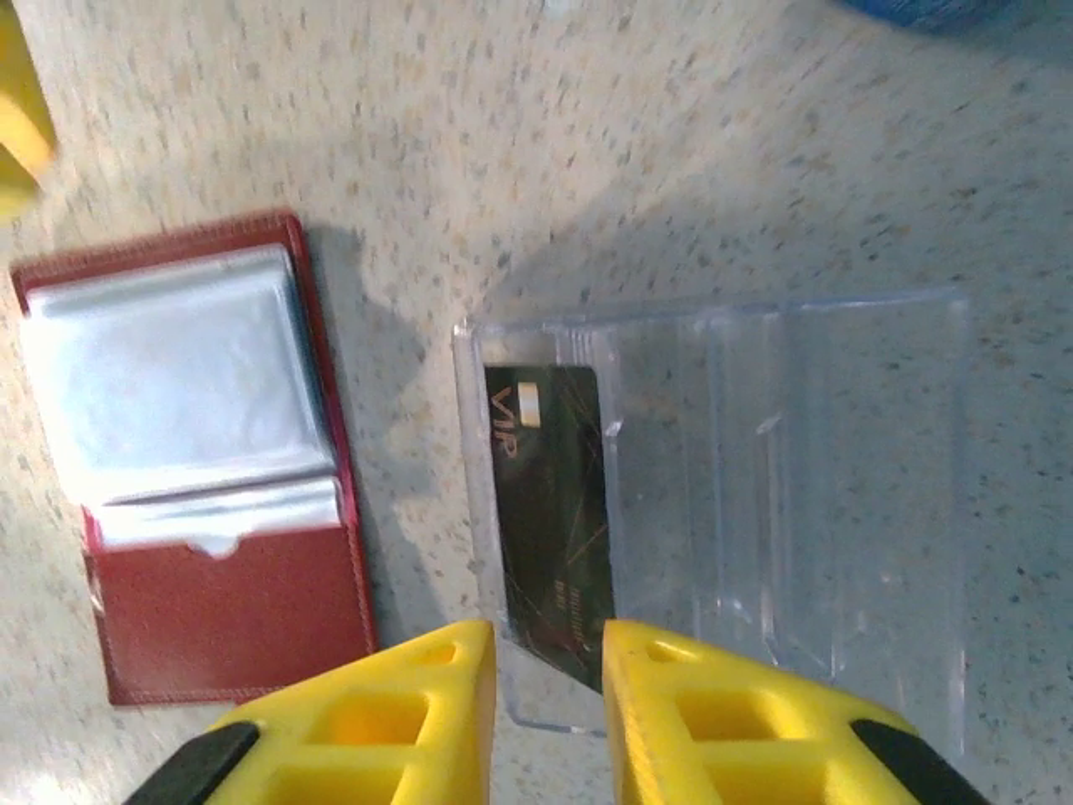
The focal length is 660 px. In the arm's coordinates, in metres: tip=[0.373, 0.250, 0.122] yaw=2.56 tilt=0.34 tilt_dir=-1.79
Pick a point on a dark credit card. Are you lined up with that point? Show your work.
Dark credit card: at (545, 503)
Spot straight below the gripper: (583, 508)
Error right in the image ≈ -0.010 m
Error up in the image ≈ -0.001 m
Image right, in the arm's axes = (cos(yaw), sin(yaw)) = (cos(2.56), sin(2.56)) = (-0.836, 0.549)
Image up, in the arm's axes = (-sin(yaw), cos(yaw)) = (-0.549, -0.836)
Move = error right * image right + error up * image up = -0.010 * (-0.836, 0.549) + (-0.001) * (-0.549, -0.836) = (0.009, -0.005) m
New position = tip + move = (0.373, 0.250) + (0.009, -0.005) = (0.382, 0.245) m
Length of the move = sqrt(0.009^2 + (-0.005)^2) = 0.010 m
Lined up (within 0.02 m)? 0.010 < 0.02, so yes
